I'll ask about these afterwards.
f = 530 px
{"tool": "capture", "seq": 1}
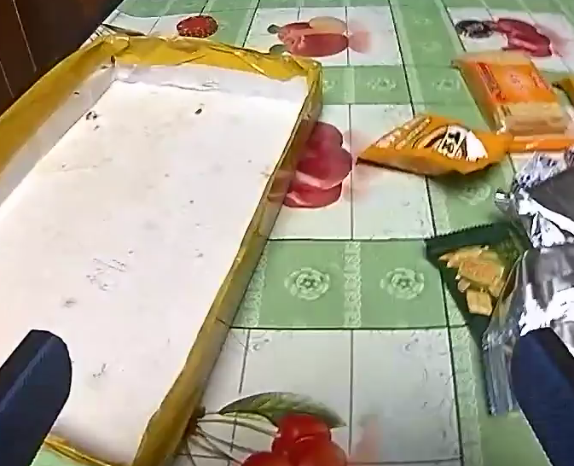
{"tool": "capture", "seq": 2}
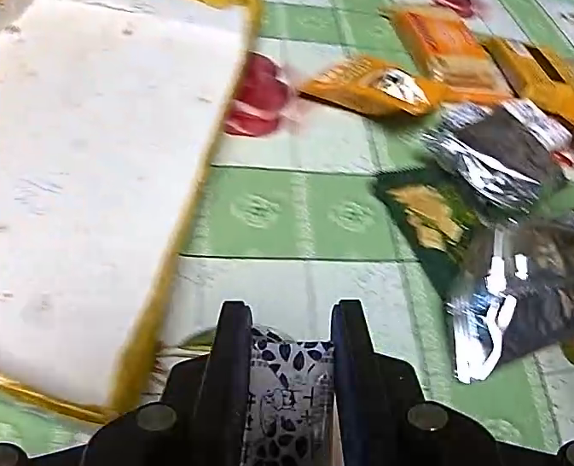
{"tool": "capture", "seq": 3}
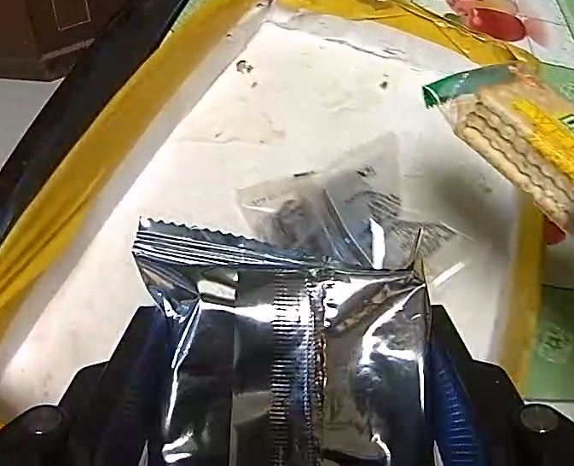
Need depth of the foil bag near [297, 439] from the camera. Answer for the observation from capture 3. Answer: It's roughly 9.5 centimetres from the lens.
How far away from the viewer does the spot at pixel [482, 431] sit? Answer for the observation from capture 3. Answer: The spot at pixel [482, 431] sits about 7.8 centimetres away.
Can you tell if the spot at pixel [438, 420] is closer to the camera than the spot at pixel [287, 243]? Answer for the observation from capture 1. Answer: Yep
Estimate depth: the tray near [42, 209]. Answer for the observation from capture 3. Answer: The tray near [42, 209] sits about 18.5 centimetres away.
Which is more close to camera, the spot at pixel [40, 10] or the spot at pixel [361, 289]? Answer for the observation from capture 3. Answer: Looks like the spot at pixel [361, 289].
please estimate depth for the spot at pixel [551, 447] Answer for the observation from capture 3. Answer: About 7.1 centimetres.
